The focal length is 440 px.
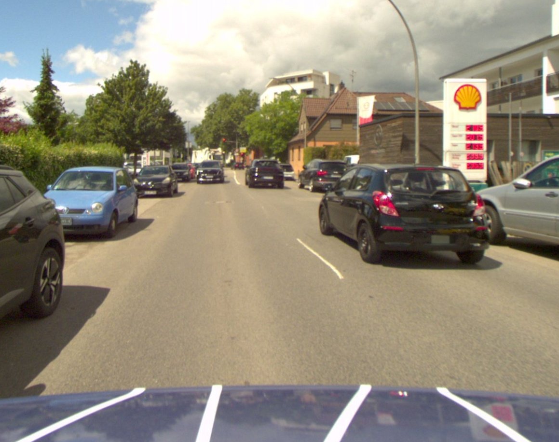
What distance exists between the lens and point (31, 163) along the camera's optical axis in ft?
38.6

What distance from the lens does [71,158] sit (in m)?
15.4

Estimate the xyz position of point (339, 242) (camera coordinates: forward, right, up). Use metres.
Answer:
(8.35, 1.01, -0.36)

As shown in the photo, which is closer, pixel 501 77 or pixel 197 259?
pixel 197 259

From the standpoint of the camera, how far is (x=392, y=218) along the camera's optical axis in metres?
5.77

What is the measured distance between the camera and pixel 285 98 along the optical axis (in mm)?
55275

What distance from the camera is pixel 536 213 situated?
7613 mm

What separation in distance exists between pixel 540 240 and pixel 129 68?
102 ft

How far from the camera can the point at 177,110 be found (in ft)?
107

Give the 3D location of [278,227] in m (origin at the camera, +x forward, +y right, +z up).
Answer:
(10.96, -0.12, -0.15)

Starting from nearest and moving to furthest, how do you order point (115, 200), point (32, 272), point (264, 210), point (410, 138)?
point (32, 272) < point (115, 200) < point (264, 210) < point (410, 138)

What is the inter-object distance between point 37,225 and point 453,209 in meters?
5.08

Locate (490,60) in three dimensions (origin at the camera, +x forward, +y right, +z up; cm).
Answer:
(3497, 1575, 1242)

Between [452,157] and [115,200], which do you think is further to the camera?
[452,157]

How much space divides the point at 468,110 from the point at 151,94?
2113 centimetres

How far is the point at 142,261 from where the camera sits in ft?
23.9

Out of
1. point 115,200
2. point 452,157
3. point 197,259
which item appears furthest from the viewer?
point 452,157

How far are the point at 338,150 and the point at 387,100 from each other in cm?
1407

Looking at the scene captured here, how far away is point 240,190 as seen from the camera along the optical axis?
24.5m

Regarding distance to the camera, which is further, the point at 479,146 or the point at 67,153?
the point at 479,146

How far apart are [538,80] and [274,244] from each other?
27939 millimetres

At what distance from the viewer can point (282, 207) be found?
15712 mm

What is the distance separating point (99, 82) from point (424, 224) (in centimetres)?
3152
